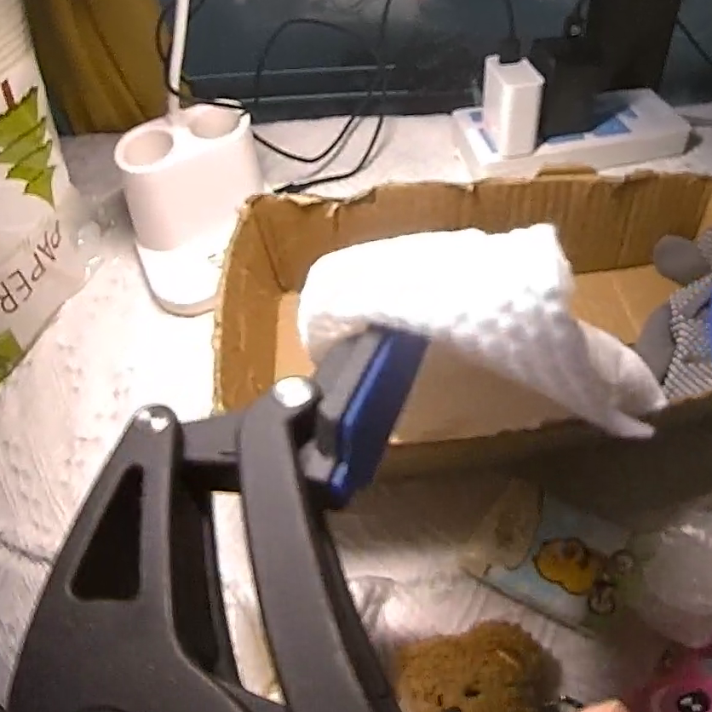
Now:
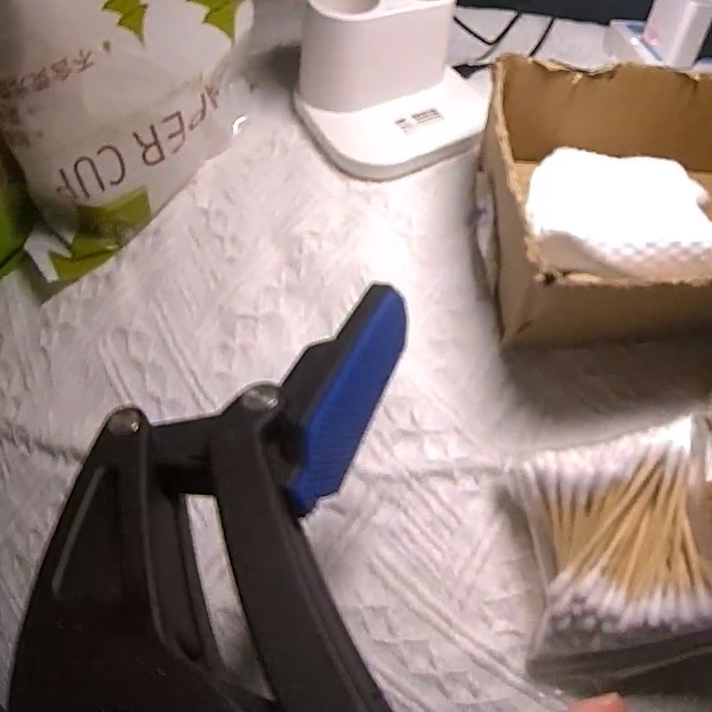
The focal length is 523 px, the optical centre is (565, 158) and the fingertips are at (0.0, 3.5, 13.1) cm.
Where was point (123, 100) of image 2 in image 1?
out of view
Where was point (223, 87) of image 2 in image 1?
[67, 238]
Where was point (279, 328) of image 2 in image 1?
[103, 449]
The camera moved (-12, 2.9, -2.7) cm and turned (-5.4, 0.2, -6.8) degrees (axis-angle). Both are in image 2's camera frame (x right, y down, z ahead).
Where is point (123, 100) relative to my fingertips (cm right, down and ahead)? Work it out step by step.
Match in image 1: out of view, so can't triangulate
Estimated depth ~ 15.0 cm
Right of the camera ~ -17.5 cm
Down from the camera ~ -2.3 cm
Offset = (right, down, depth) - fingertips = (-17.5, -2.3, 15.0) - (0.0, 3.5, 13.1) = (-17.5, -5.8, 1.9) cm
Would the fingertips close on that exact spot? no
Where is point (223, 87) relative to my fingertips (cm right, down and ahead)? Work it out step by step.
Match in image 1: (67, 238)
Lens distortion: too large to triangulate
Estimated depth ~ 21.5 cm
Right of the camera ~ -16.8 cm
Down from the camera ~ -3.5 cm
Offset = (right, down, depth) - fingertips = (-16.8, -3.5, 21.5) - (0.0, 3.5, 13.1) = (-16.8, -7.0, 8.4) cm
Would the fingertips close on that exact spot? no
